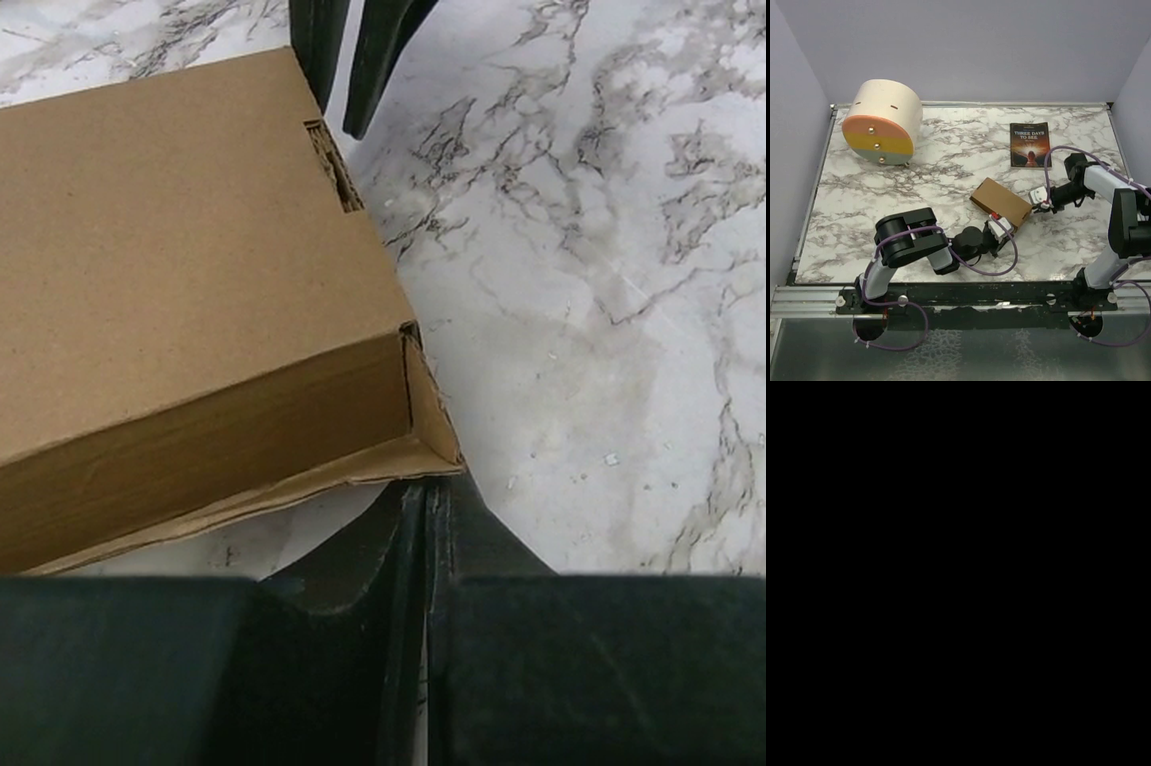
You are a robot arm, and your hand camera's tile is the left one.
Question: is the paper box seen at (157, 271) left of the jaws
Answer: yes

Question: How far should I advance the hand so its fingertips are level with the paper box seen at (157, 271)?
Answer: 0.015 m

